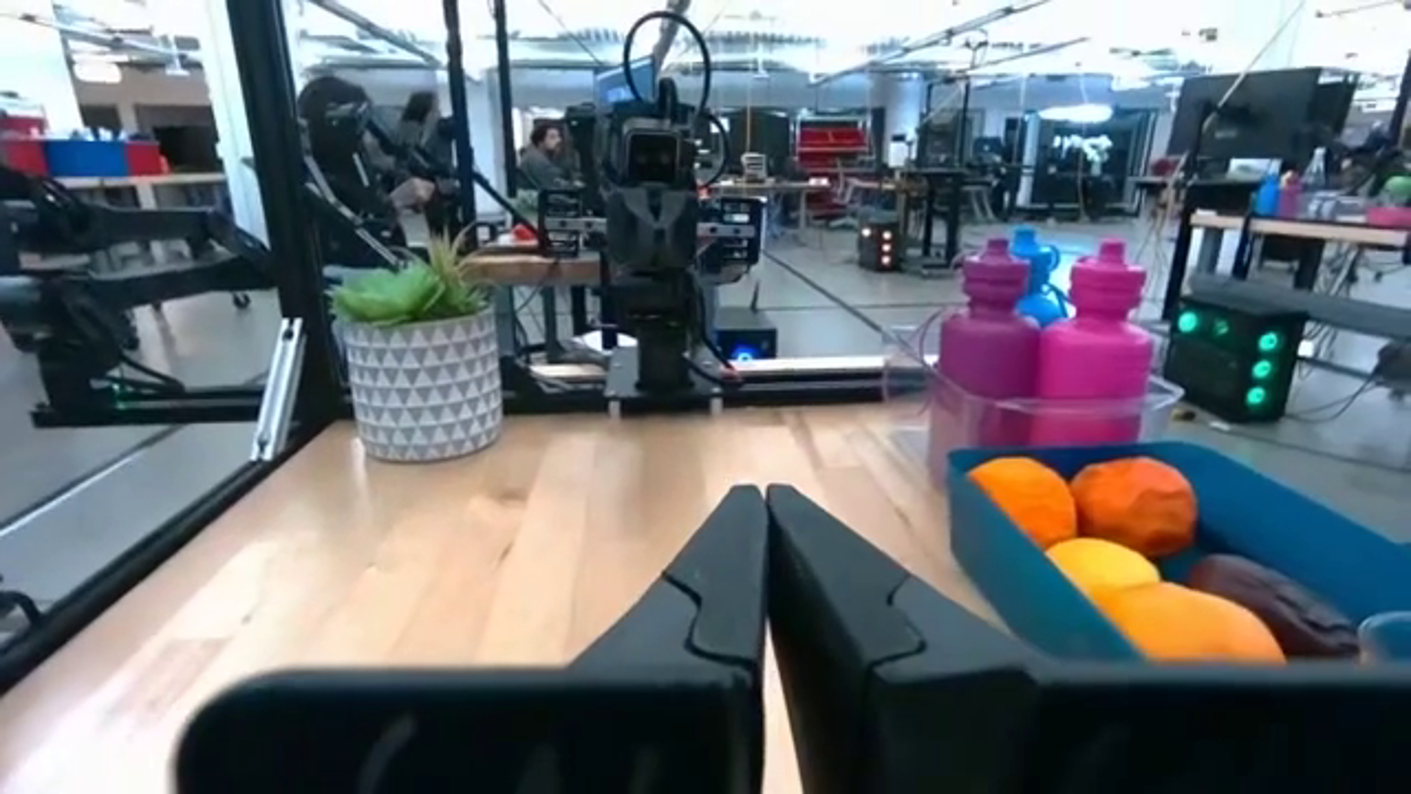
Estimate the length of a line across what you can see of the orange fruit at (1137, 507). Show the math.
Actual size: about 7.1 cm
Endpoints: (1076, 507), (1196, 507)
Size in the image = 1196 - 1076 = 120 px
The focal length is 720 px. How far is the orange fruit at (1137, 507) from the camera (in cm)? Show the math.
Distance = focal length * actual size / size in the image = 720 * 7.1 / 120 = 42.6 cm
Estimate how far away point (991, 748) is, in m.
0.040
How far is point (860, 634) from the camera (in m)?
0.063
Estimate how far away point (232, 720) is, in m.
0.035
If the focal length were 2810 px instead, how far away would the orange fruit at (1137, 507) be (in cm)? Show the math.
Distance = focal length * actual size / size in the image = 2810 * 7.1 / 120 = 166.3 cm
